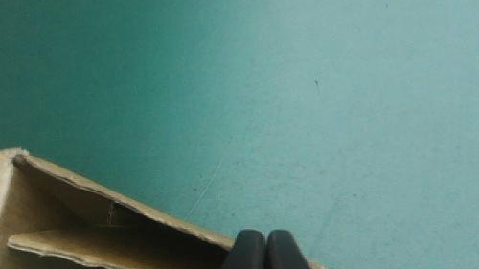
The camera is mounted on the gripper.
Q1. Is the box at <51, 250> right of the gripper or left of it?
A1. left

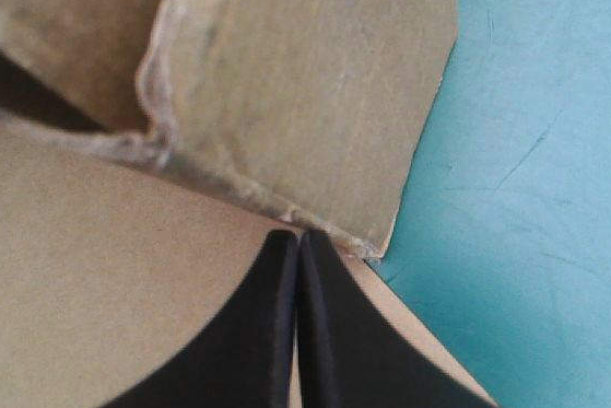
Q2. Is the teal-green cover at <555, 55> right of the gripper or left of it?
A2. right

